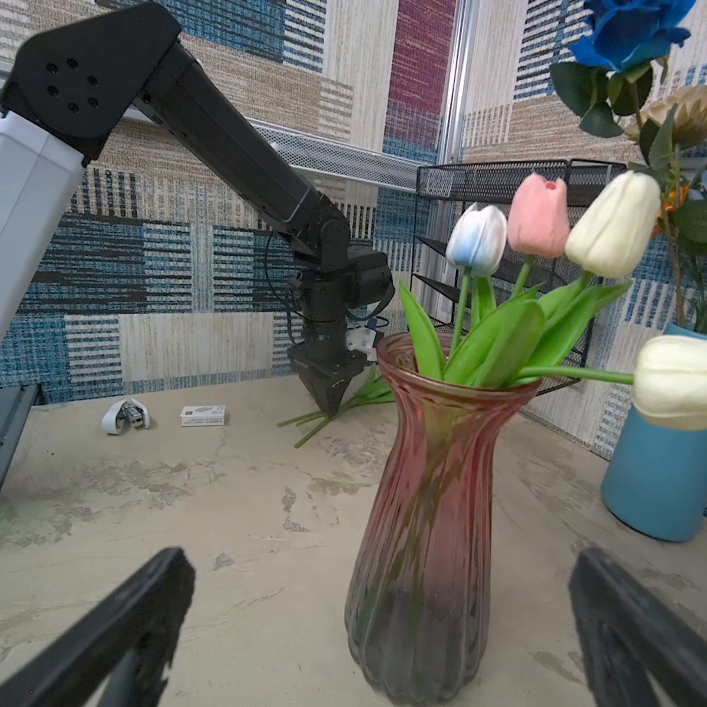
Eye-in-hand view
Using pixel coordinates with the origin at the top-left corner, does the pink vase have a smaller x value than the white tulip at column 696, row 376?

yes

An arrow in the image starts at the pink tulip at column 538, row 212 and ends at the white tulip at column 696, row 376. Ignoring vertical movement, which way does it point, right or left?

right

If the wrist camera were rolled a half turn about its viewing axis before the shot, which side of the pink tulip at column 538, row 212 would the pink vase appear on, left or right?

right

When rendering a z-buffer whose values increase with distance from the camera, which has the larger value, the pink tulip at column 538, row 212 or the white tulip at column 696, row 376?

the pink tulip

